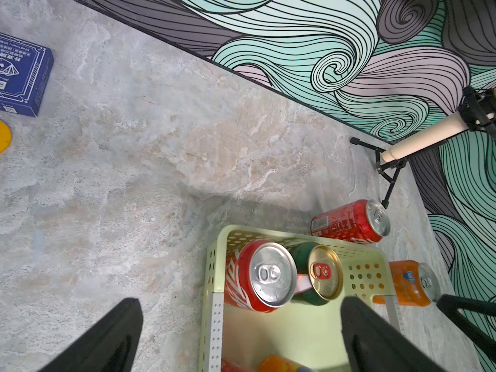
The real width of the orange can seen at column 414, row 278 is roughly 6.7 cm.
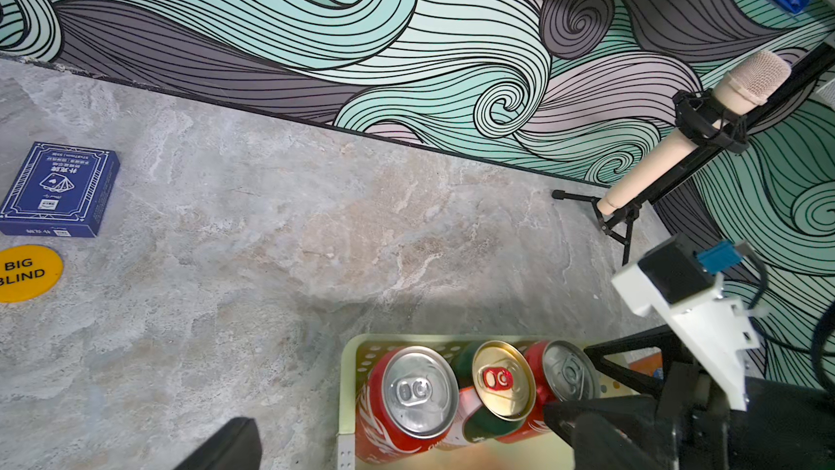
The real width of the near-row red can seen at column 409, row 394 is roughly 6.7 cm.
